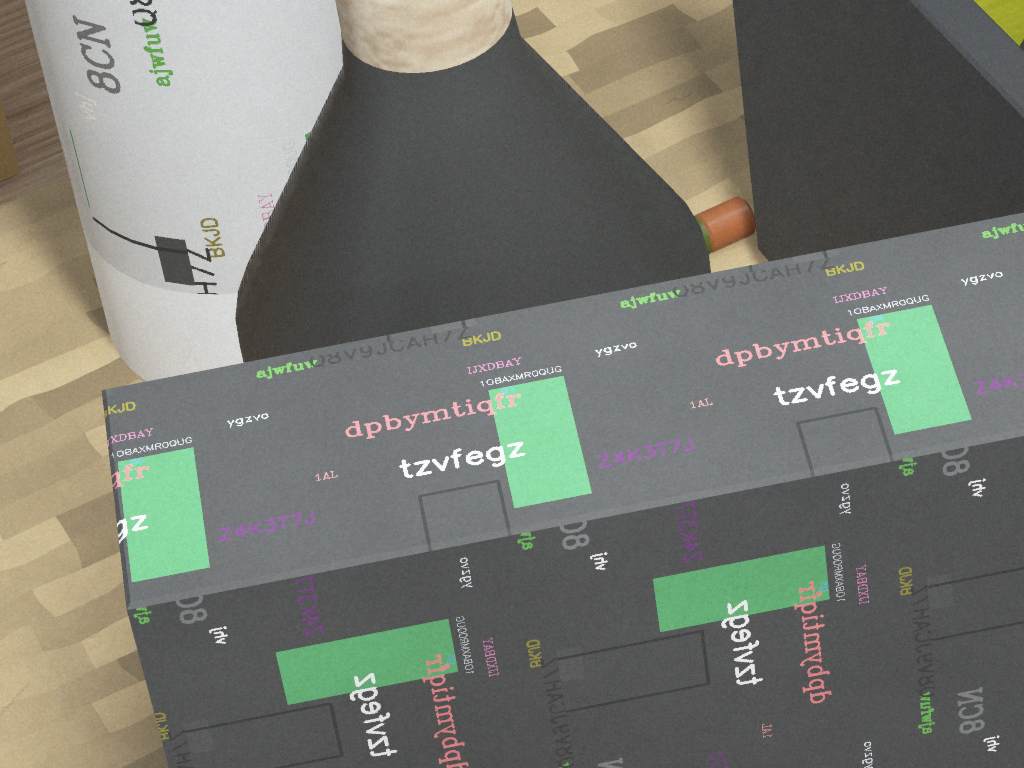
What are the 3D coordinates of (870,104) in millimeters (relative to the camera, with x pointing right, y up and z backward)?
(85, 66, -956)

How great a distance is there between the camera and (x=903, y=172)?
3.126 feet

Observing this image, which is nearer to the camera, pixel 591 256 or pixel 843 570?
pixel 843 570

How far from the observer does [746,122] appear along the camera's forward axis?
3.422 ft

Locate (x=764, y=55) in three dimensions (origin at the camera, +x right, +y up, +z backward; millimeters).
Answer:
(64, 83, -1011)

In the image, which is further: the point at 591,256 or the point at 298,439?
the point at 591,256

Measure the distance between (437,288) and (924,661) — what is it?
0.371ft

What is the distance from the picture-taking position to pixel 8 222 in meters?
1.135

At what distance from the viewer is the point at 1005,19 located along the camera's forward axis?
1.049 m

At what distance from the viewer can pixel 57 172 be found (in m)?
2.523

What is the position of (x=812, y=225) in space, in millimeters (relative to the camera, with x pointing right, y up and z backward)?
(77, 40, -1027)

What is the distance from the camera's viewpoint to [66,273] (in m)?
1.116

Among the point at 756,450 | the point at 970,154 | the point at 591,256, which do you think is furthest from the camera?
the point at 970,154

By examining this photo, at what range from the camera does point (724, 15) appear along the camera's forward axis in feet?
3.822

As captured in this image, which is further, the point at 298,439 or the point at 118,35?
the point at 118,35

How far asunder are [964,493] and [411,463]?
0.086 metres

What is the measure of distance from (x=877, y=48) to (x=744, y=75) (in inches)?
3.79

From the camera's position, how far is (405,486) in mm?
624

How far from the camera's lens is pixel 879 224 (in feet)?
3.220

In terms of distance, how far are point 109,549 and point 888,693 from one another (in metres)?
0.417

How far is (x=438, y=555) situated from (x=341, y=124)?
0.376ft

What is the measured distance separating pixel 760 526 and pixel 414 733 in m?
0.066

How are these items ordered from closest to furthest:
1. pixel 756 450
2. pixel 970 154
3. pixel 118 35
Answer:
1. pixel 756 450
2. pixel 970 154
3. pixel 118 35
